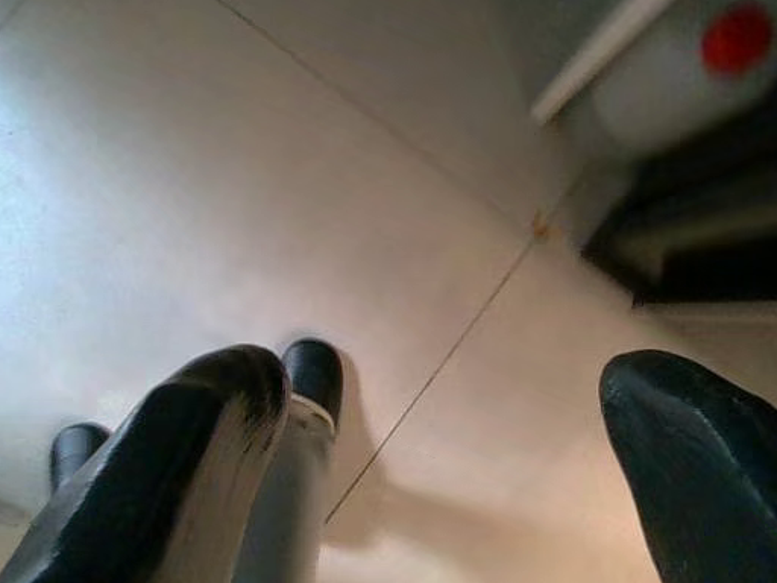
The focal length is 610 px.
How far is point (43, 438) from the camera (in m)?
0.64
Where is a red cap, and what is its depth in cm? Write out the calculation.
Location: (738, 37)
Opposite edges: (702, 64), (770, 18)
Span in the image = sqrt((770 - 702)^2 + (64 - 18)^2) = 82 px
Physical span: about 5.7 cm
Depth = focal length * physical span / span in the image = 610 * 5.7 / 82 = 42.4 cm
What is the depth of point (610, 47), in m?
0.49
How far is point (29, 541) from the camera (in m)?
0.06
